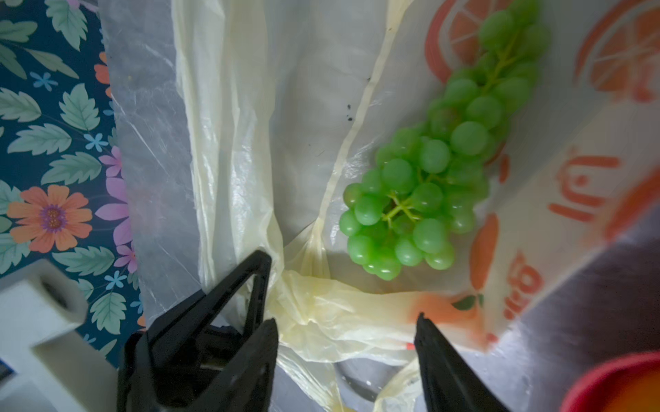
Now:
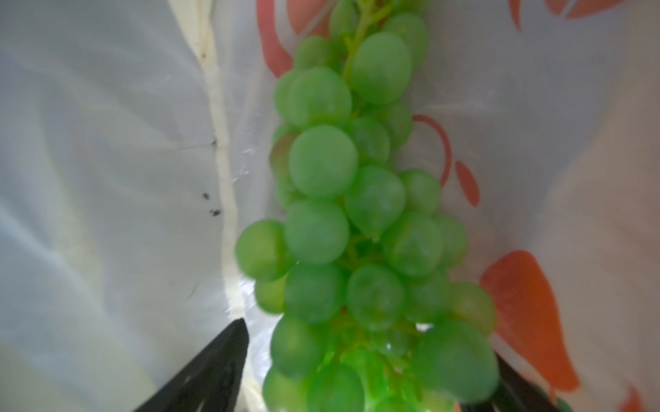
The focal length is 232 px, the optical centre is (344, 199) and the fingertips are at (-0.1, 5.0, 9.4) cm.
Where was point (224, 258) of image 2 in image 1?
[344, 145]
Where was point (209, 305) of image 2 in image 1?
[323, 167]
